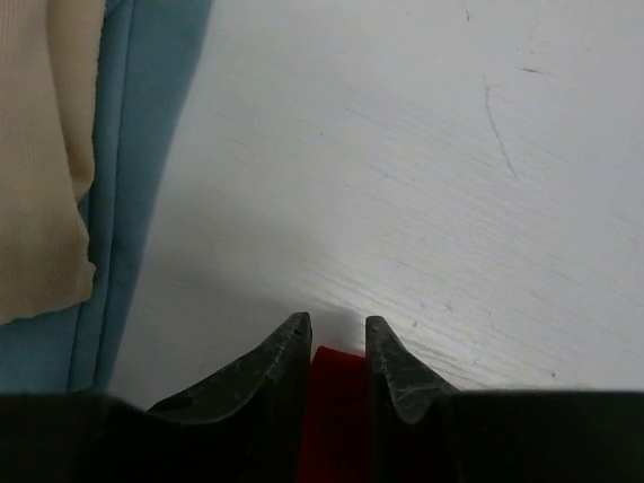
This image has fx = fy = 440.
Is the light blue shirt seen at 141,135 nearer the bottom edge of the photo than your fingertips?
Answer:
no
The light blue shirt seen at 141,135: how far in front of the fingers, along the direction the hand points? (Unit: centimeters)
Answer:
about 5.2 centimetres
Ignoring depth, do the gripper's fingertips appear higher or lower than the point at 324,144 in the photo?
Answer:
lower
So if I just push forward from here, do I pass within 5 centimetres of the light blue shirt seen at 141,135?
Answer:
no
